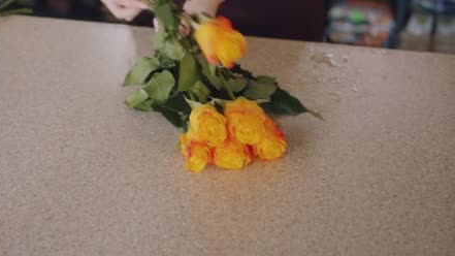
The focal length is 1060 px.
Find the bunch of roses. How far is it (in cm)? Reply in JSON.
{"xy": [230, 136], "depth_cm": 171.7}
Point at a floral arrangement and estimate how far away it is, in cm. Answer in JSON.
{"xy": [206, 85], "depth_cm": 178.8}
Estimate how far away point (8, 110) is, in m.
1.926
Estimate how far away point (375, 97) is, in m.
1.958
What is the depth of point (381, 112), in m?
1.908
